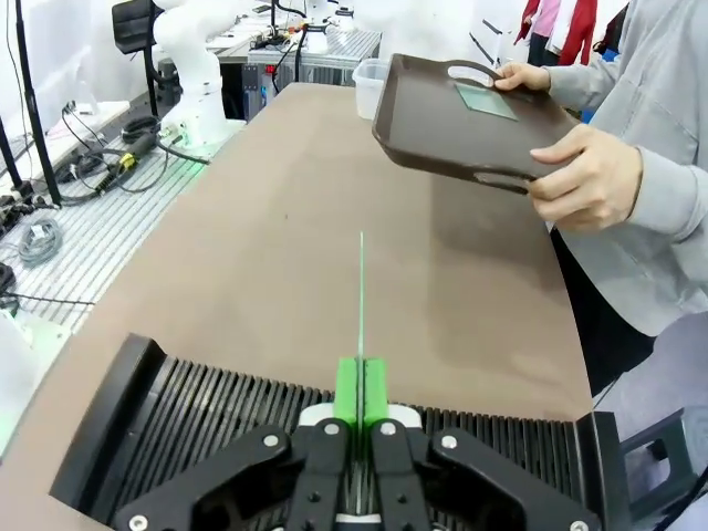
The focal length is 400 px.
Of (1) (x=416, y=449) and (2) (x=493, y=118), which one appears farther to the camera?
(2) (x=493, y=118)

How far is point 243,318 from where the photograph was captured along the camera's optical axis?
0.42 meters

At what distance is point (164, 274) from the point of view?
0.46 metres

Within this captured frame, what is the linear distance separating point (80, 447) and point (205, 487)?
27.1 centimetres

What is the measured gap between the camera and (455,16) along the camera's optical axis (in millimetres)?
2708

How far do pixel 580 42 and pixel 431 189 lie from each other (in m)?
2.23

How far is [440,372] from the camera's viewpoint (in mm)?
395

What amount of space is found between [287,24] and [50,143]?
5.743 ft

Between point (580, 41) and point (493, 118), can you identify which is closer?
point (493, 118)

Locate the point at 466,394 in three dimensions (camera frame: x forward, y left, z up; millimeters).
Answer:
(376, -113, -119)

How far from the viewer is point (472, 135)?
448 mm

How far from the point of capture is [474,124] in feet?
1.55

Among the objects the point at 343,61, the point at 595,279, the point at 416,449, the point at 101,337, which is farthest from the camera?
the point at 343,61

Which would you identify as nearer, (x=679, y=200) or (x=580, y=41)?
(x=679, y=200)

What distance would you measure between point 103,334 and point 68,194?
67.7 cm

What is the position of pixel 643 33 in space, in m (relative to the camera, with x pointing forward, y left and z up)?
(0.371, -0.411, 0.345)

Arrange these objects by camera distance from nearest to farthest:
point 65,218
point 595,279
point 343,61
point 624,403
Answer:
point 595,279, point 65,218, point 624,403, point 343,61

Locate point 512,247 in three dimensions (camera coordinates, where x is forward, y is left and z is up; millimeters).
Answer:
(556, -236, 44)

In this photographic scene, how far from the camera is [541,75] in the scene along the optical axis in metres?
0.57

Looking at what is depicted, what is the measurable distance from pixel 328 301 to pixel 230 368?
0.14 m

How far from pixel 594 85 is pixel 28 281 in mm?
1140

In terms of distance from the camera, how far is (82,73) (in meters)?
0.96

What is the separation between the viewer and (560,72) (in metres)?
0.56
